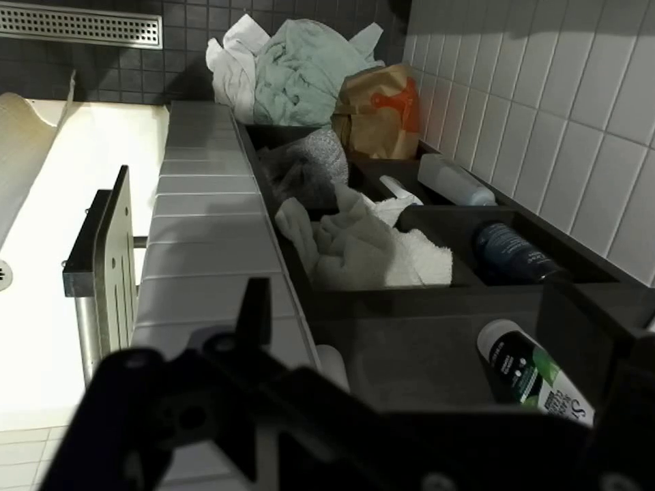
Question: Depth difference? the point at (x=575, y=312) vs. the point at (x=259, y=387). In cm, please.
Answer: about 4.9 cm

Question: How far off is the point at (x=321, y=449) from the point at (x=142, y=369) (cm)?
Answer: about 4.4 cm

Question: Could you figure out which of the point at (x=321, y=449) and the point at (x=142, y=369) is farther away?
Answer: the point at (x=142, y=369)

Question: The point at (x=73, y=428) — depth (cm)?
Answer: about 8.6 cm

